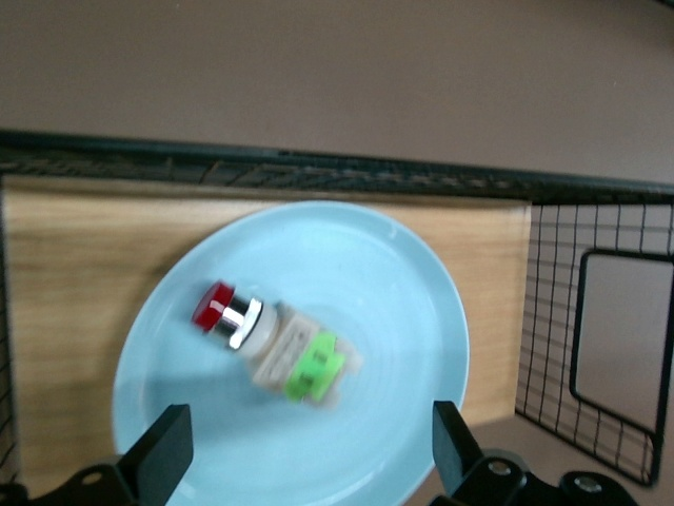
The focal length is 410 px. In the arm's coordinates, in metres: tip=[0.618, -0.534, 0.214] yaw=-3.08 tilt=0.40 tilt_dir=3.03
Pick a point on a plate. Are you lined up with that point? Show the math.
Plate: at (405, 286)
Spot straight below the gripper: (289, 375)
Gap right in the picture ≈ 0.080 m
Gap up in the picture ≈ 0.031 m
Picture right, in the arm's axes = (cos(yaw), sin(yaw)) = (cos(-3.08), sin(-3.08)) = (-0.998, -0.062)
Picture up, in the arm's axes = (-sin(yaw), cos(yaw)) = (0.062, -0.998)
Move = gap right * picture right + gap up * picture up = 0.080 * (-0.998, -0.062) + 0.031 * (0.062, -0.998) = (-0.078, -0.036) m
Goal = tip + move = (0.618, -0.534) + (-0.078, -0.036) = (0.540, -0.570) m
Distance to move = sqrt((-0.078)^2 + (-0.036)^2) = 0.086 m
Lined up (within 0.02 m)? 0.086 >= 0.02, so no
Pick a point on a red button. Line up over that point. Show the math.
Red button: at (272, 342)
Spot straight below the gripper: (289, 375)
Gap right in the picture ≈ -0.006 m
Gap up in the picture ≈ 0.016 m
Picture right, in the arm's axes = (cos(yaw), sin(yaw)) = (cos(-3.08), sin(-3.08)) = (-0.998, -0.062)
Picture up, in the arm's axes = (-sin(yaw), cos(yaw)) = (0.062, -0.998)
Move = gap right * picture right + gap up * picture up = -0.006 * (-0.998, -0.062) + 0.016 * (0.062, -0.998) = (0.007, -0.016) m
Goal = tip + move = (0.618, -0.534) + (0.007, -0.016) = (0.625, -0.550) m
Distance to move = sqrt(0.007^2 + (-0.016)^2) = 0.017 m
Lined up already (within 0.02 m)? 0.017 < 0.02, so yes
